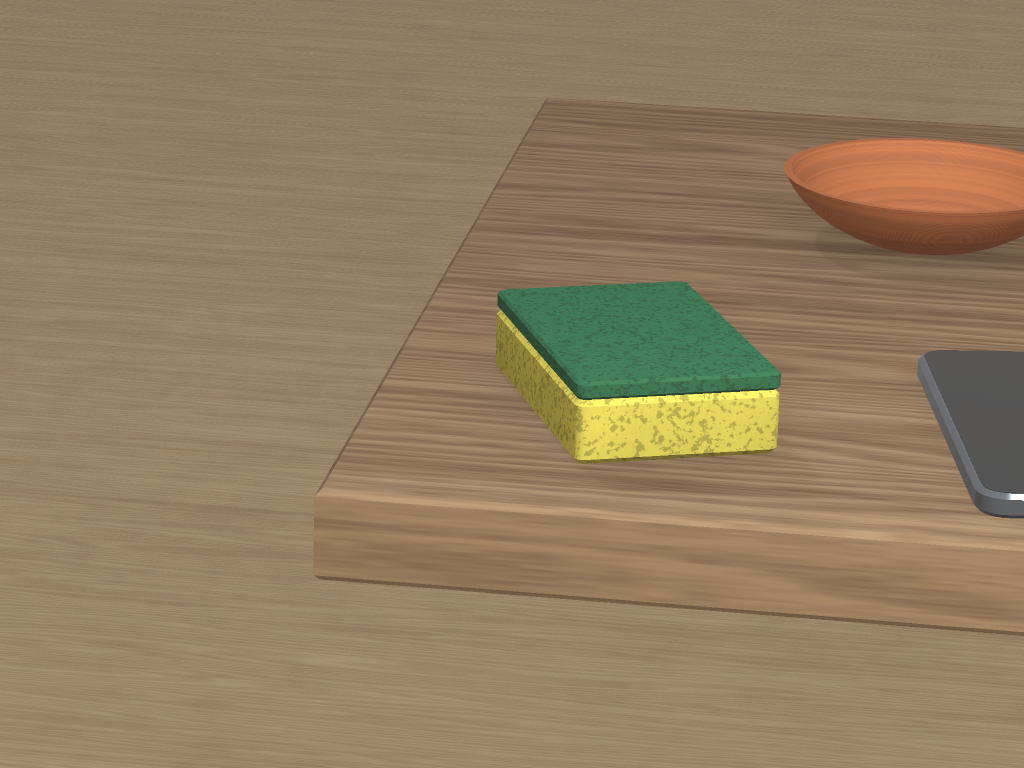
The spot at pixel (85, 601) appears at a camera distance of 332 centimetres.
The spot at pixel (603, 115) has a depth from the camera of 163 centimetres.
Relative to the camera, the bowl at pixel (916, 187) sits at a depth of 150 centimetres.
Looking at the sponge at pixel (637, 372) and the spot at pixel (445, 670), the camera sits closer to the sponge at pixel (637, 372).
